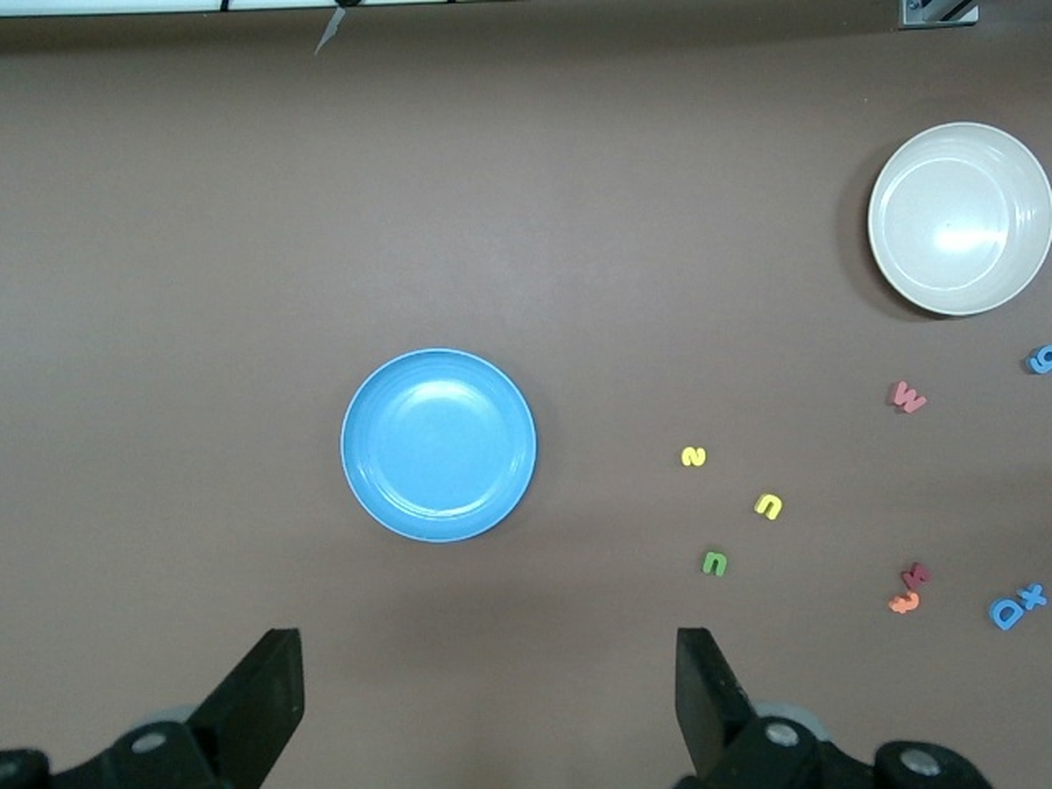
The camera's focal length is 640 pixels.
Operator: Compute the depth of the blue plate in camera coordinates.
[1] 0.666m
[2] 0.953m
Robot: 1
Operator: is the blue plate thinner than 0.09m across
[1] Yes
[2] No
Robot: 2
